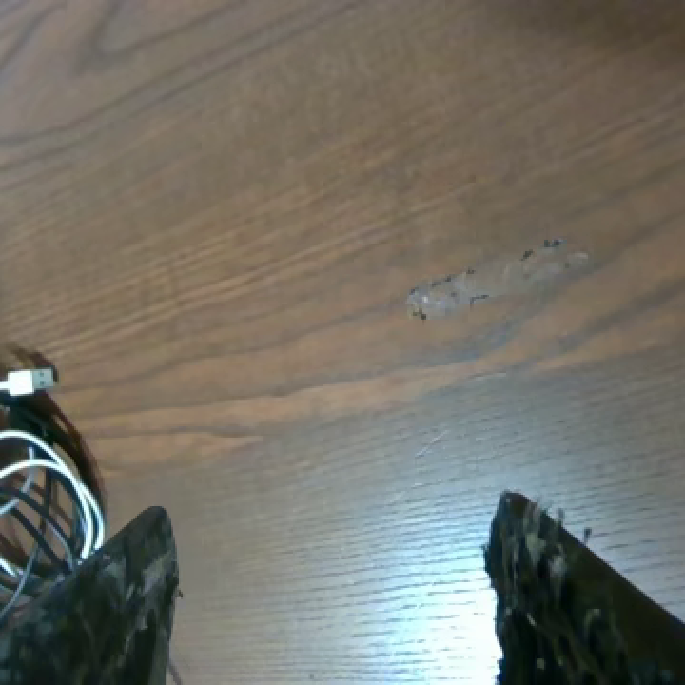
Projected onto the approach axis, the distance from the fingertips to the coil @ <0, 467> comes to 27 centimeters.
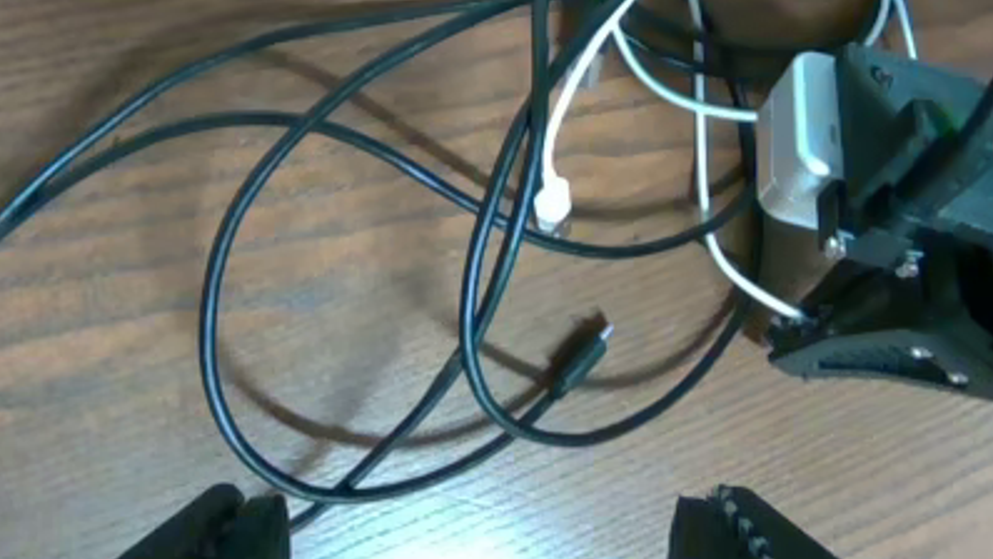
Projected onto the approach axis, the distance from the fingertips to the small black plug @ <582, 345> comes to 18 centimeters.
